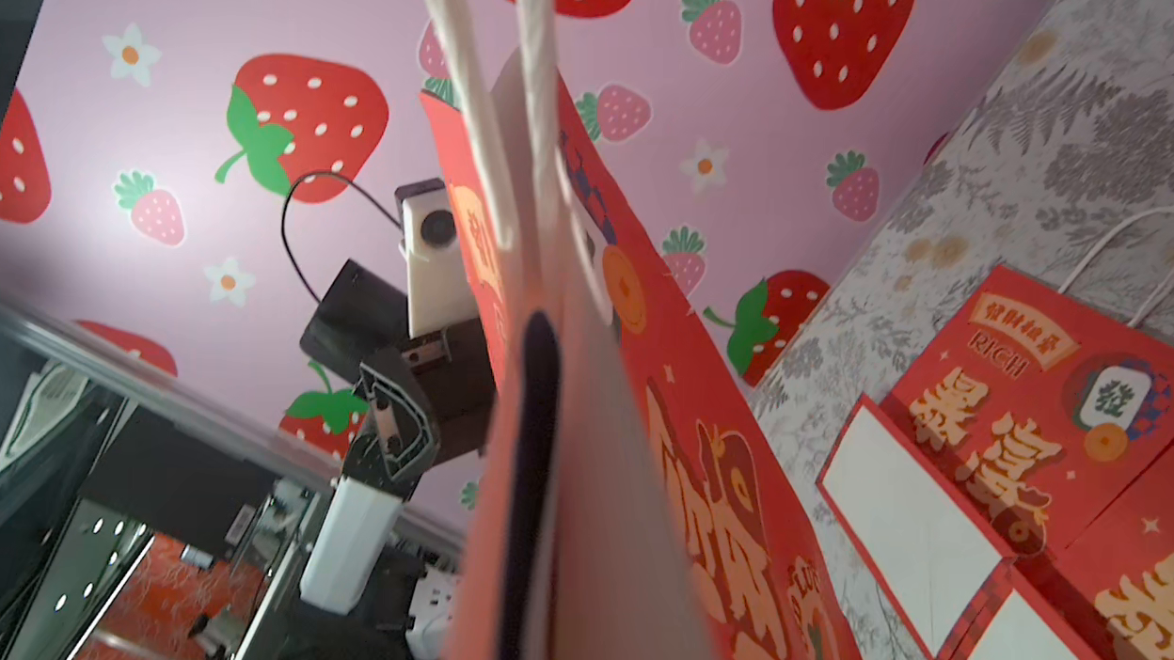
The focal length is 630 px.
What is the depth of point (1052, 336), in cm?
50.8
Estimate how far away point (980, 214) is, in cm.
63.6
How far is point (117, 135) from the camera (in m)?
0.75
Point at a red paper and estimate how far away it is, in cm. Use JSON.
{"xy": [1043, 400], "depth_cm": 49.1}
